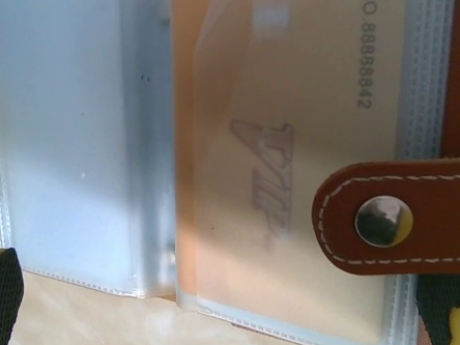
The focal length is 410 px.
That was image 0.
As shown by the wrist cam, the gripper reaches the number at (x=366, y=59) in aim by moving up.
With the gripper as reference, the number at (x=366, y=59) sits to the right.
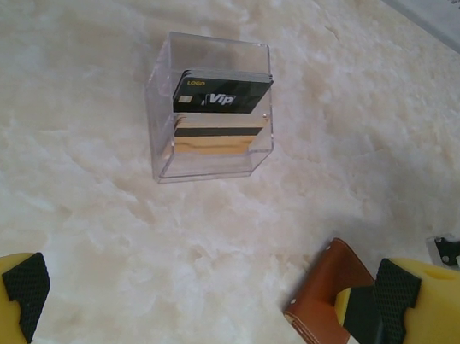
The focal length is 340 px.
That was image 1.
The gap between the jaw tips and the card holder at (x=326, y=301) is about 30.1 centimetres.
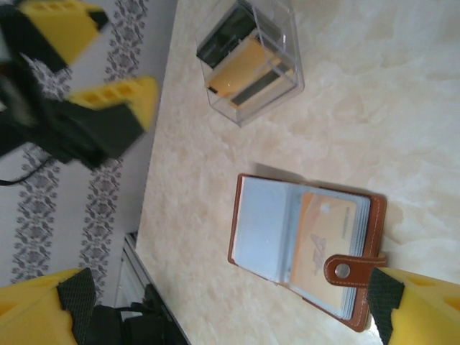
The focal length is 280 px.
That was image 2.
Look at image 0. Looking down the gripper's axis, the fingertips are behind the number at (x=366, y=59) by 0.8 centimetres.
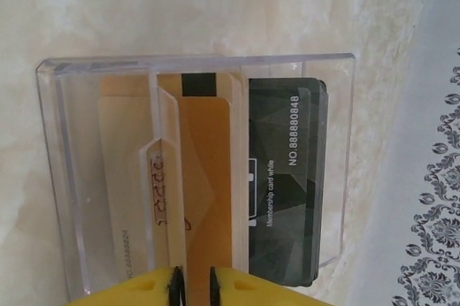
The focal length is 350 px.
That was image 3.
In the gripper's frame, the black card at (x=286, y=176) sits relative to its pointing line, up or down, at 0.5 centimetres up.
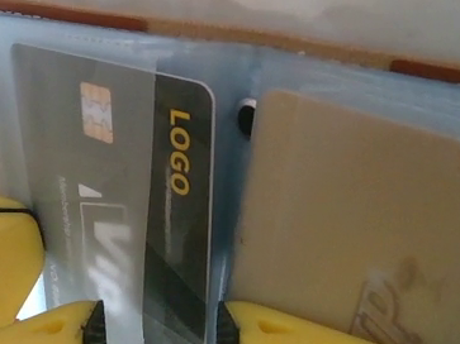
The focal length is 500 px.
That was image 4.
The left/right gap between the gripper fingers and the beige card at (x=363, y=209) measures 2.8 centimetres to the right.
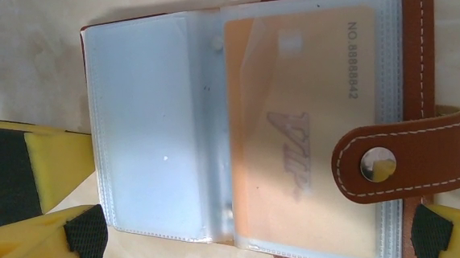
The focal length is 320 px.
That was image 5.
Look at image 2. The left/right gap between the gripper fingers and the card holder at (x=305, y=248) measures 6.6 centimetres to the right.
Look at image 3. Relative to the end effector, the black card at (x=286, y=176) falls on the right.
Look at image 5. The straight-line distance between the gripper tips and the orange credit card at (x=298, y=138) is 2.9 centimetres.
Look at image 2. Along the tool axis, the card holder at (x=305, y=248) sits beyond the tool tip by 12.6 centimetres.
